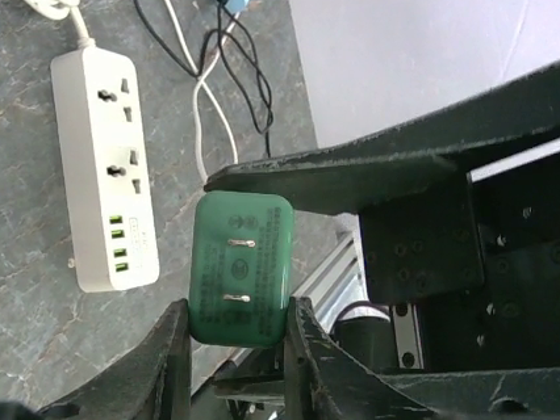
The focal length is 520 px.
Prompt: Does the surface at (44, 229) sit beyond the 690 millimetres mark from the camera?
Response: No

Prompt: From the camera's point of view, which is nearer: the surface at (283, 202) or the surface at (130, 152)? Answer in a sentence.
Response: The surface at (283, 202) sits closer.

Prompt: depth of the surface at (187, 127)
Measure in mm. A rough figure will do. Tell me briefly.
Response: 460 millimetres, roughly.

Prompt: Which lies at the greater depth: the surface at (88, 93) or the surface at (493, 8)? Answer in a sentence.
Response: The surface at (493, 8) lies farther out.

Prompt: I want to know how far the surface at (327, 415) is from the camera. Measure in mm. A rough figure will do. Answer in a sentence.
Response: It's 71 millimetres away.

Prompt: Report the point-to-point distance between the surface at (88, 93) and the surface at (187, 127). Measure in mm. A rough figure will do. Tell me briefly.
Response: Roughly 144 millimetres in a straight line.

